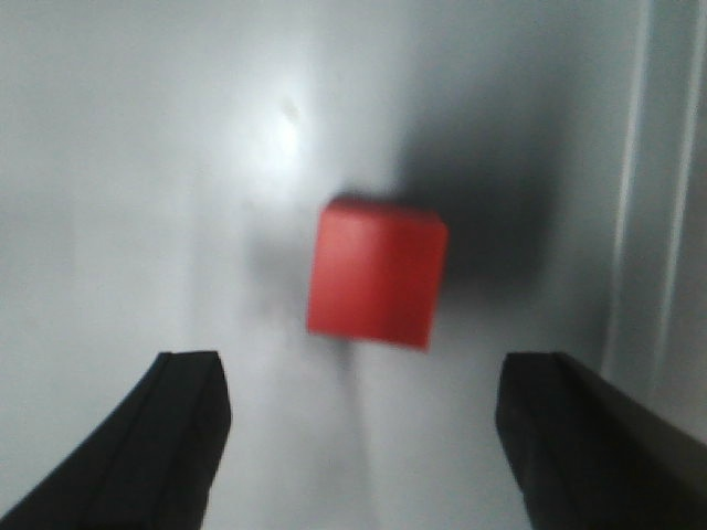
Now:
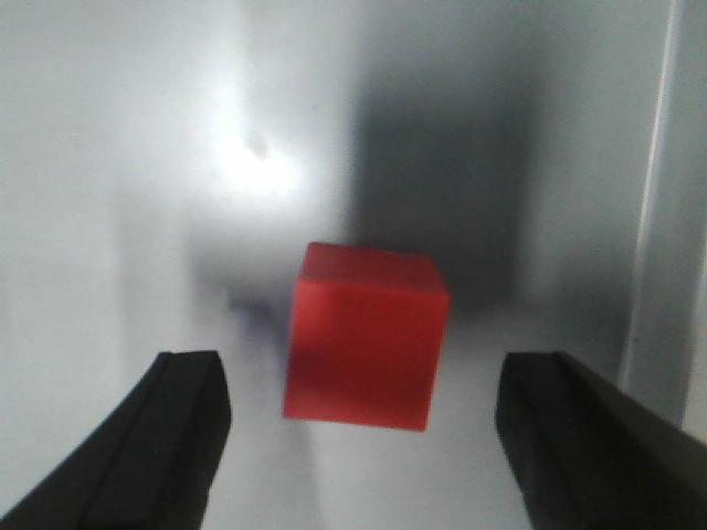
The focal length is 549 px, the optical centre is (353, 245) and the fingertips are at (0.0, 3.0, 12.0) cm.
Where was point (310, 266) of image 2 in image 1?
[331, 206]
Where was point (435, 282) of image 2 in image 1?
[437, 220]
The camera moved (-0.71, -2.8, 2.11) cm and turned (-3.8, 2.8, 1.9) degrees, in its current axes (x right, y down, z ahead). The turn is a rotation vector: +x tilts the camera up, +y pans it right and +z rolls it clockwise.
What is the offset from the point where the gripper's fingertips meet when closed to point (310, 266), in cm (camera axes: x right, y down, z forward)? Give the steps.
Same point in image 1: (331, 206)
Lens distortion: small
Corrected for the turn = (331, 206) rotated by (3.8, -2.8, -1.9) degrees = (302, 170)
Disparity in y = 170 − 266 = -96 px
Pixels from centre = 170 − 245 = -75 px
Depth = (focal length × move down − pixels from centre × move ahead) ÷ disparity = (549 × (-2.8) − (-75) × 2.11) ÷ (-96) = (-1537.2 − (-158.25)) ÷ (-96) = -1378.95 ÷ (-96) = 14.4 cm
Right of the camera = (x − centre x) × depth ÷ focal length = (310 − 353) × 14.4 ÷ 549 = -1.1 cm
Down from the camera = (y − centre y) × depth ÷ focal length = (266 − 245) × 14.4 ÷ 549 = 0.6 cm
From the fingertips = (right, down, depth) − fingertips = (-1.1, 0.6, 14.4) − (0.0, 3.0, 12.0) = (-1.1, -2.4, 2.4) cm
Would the fingertips close on that exact spot? no
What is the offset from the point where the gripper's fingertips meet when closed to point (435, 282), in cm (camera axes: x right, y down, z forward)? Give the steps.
Same point in image 1: (437, 220)
Lens distortion: small
Corrected for the turn = (437, 220) rotated by (3.8, -2.8, -1.9) degrees = (409, 181)
Disparity in y = 181 − 282 = -101 px
Pixels from centre = 181 − 245 = -64 px
Depth = (focal length × move down − pixels from centre × move ahead) ÷ disparity = (549 × (-2.8) − (-64) × 2.11) ÷ (-101) = (-1537.2 − (-135.04)) ÷ (-101) = -1402.16 ÷ (-101) = 13.9 cm
Right of the camera = (x − centre x) × depth ÷ focal length = (435 − 353) × 13.9 ÷ 549 = 2.1 cm
Down from the camera = (y − centre y) × depth ÷ focal length = (282 − 245) × 13.9 ÷ 549 = 0.9 cm
From the fingertips = (right, down, depth) − fingertips = (2.1, 0.9, 13.9) − (0.0, 3.0, 12.0) = (2.1, -2.1, 1.9) cm
Would the fingertips close on that exact spot? no
